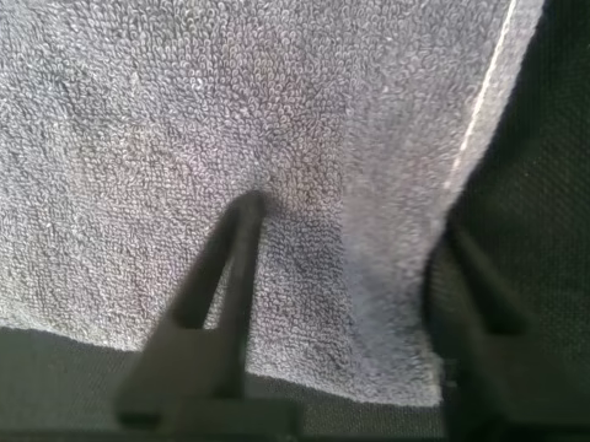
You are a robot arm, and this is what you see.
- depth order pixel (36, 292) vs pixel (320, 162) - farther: pixel (36, 292)
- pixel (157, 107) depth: 13 cm
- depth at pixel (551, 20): 10 cm
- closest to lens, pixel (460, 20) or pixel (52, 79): pixel (460, 20)
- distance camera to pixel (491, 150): 11 cm
